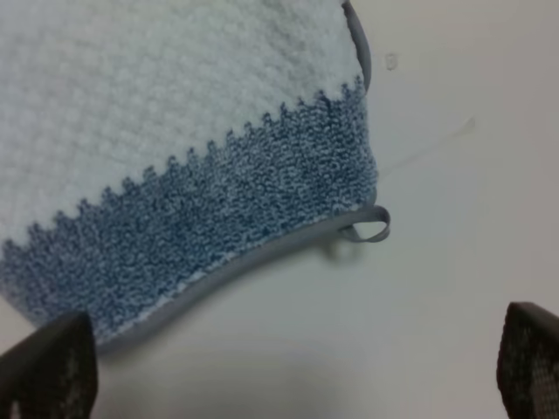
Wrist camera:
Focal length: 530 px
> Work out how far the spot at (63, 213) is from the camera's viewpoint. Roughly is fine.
191 millimetres.
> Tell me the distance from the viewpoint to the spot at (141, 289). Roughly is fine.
206 millimetres.
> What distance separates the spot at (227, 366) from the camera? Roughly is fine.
257 millimetres.
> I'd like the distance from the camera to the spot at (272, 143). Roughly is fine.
216 millimetres.
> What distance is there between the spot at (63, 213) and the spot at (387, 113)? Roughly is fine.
153 millimetres.
